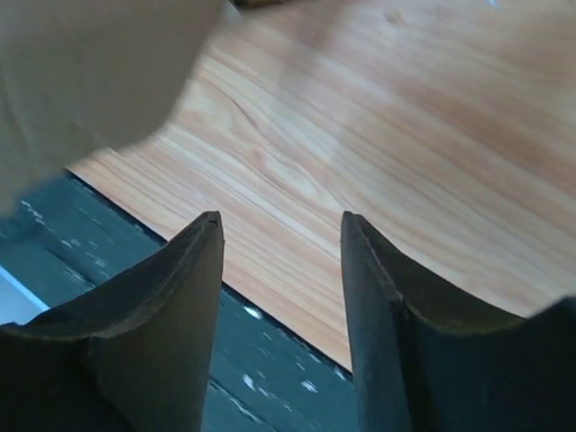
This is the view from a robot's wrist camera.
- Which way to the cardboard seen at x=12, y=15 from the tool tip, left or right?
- left
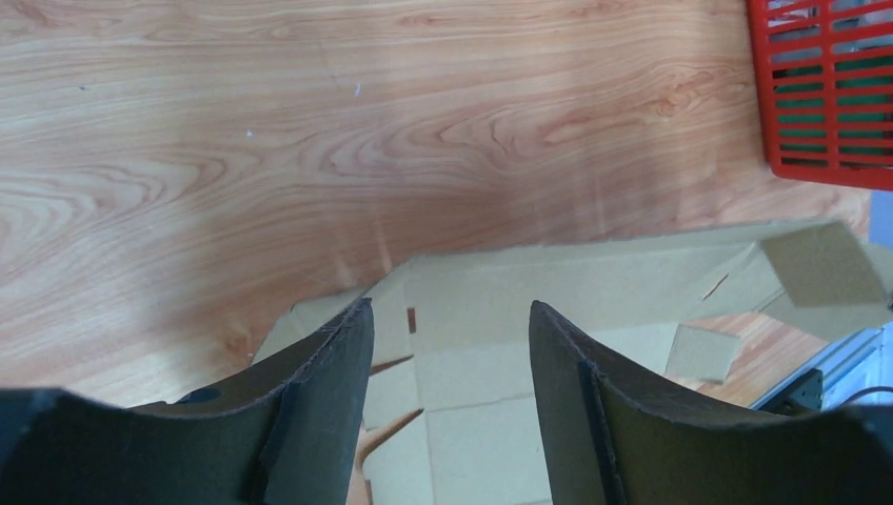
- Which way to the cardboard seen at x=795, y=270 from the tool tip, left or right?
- right
